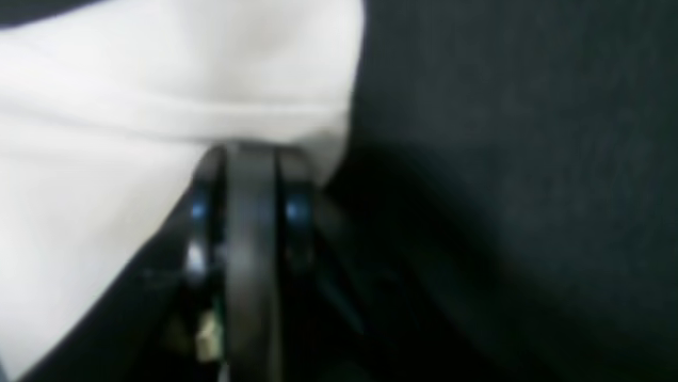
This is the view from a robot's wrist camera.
the point at (490, 14) range from camera:
120 millimeters
farther from lens, the point at (116, 340) or the point at (243, 275):
The point at (243, 275)
camera range to the point at (173, 286):
79 millimeters
camera depth of the point at (64, 9):
115 millimeters
the point at (563, 122) distance to camera:
123 millimeters
the point at (506, 109) depth from viewpoint:
123 millimeters
point-to-point distance the point at (563, 122)–the point at (506, 109):
11 millimeters
